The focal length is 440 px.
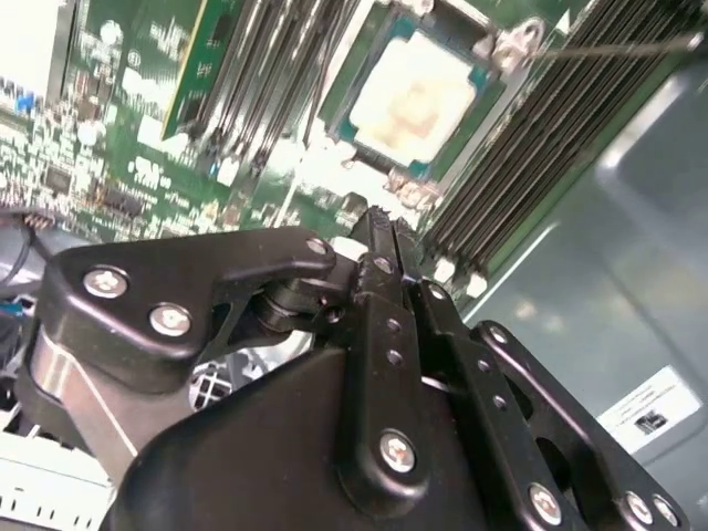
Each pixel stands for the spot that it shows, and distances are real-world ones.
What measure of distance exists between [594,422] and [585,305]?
91 mm

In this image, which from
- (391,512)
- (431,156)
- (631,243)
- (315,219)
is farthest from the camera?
(315,219)

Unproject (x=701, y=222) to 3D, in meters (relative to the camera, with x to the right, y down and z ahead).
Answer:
(0.121, -0.014, 0.150)

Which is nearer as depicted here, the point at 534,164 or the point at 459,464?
the point at 459,464

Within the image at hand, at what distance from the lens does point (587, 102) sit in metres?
0.189

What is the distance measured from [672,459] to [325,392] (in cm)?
11.7

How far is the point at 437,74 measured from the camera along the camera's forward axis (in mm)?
178

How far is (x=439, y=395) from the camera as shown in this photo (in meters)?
0.089

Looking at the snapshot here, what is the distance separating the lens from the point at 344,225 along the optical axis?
8.91 inches

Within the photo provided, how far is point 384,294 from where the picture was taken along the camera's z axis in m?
0.107

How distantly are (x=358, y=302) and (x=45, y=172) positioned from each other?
0.639 feet

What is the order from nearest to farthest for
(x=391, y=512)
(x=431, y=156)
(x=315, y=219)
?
(x=391, y=512)
(x=431, y=156)
(x=315, y=219)

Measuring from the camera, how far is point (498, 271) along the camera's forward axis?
0.239 metres

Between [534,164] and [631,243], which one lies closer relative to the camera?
[631,243]

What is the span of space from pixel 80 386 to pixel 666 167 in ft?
0.675

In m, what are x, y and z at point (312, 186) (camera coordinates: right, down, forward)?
(-0.019, -0.038, 0.214)

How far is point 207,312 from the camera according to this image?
0.074m

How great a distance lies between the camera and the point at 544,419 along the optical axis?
0.331 feet

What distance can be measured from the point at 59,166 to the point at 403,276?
18.2cm

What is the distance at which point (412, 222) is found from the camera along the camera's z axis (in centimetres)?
22.3

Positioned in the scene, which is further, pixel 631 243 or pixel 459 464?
pixel 631 243

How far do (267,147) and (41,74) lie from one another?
0.094 meters

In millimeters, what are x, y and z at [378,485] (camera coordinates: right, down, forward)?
(3, 29, 56)
